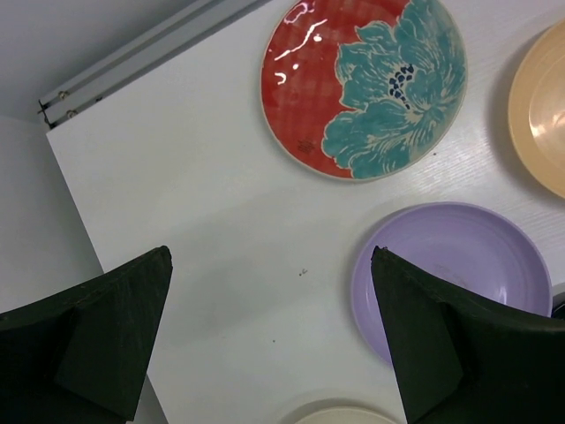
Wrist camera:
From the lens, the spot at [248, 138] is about 42.0 cm away.
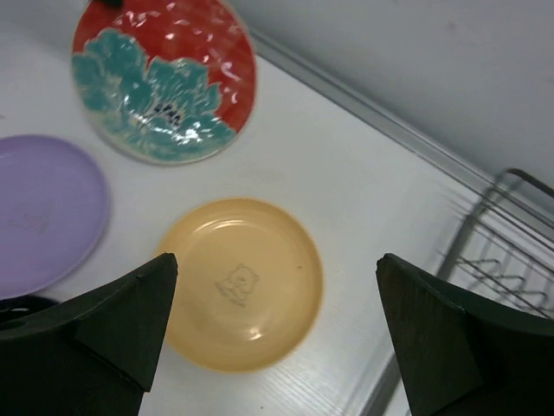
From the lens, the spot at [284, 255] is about 42.3 cm away.
